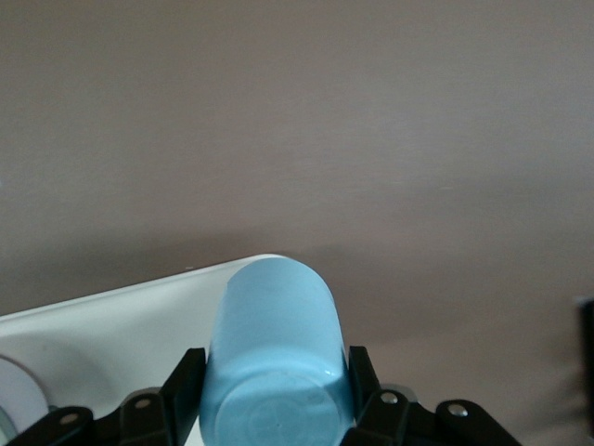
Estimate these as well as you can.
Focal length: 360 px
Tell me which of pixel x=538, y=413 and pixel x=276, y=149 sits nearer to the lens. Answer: pixel x=276, y=149
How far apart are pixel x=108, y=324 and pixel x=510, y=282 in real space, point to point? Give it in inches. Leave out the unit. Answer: 12.0
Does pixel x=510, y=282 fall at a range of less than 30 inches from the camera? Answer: Yes
